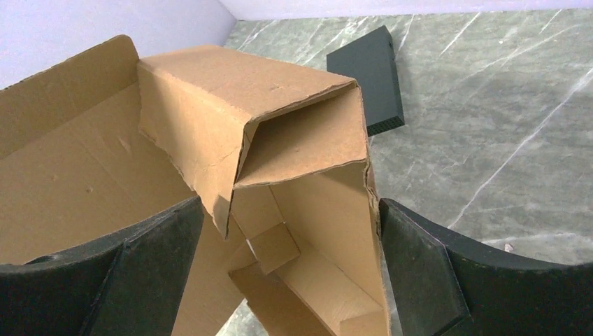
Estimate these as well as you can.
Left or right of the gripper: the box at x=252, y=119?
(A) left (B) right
A
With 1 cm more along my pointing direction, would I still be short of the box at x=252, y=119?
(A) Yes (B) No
A
